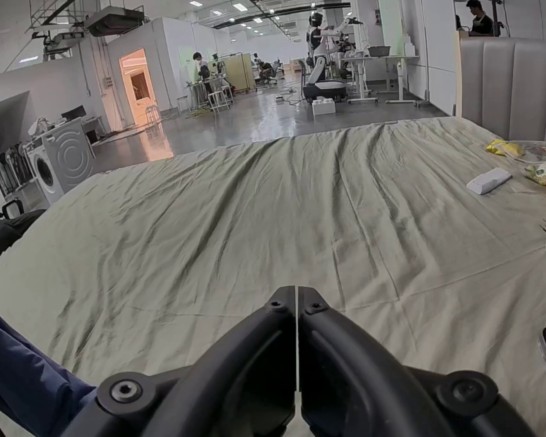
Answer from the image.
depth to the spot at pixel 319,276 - 0.362 m.
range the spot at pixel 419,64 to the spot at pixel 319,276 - 3.731 m.
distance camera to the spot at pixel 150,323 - 0.337 m.
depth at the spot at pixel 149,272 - 0.435 m.
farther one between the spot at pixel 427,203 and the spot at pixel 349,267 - The spot at pixel 427,203.
